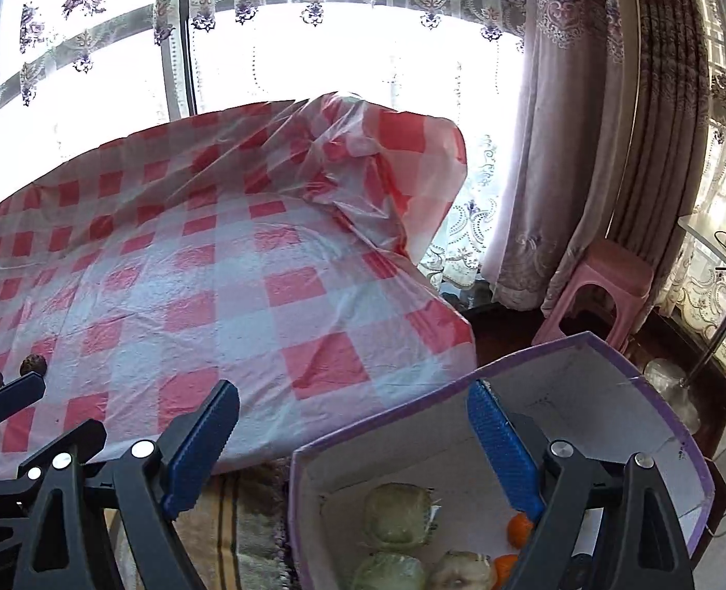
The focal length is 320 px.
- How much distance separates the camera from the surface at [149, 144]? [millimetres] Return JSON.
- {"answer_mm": 499}
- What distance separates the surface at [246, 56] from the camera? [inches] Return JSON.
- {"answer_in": 21.0}
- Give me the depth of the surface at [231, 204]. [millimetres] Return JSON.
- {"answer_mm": 514}
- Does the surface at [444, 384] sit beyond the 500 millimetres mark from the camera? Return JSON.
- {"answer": false}
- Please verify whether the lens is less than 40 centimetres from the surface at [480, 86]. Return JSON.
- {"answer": false}
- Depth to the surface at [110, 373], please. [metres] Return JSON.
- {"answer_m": 0.223}
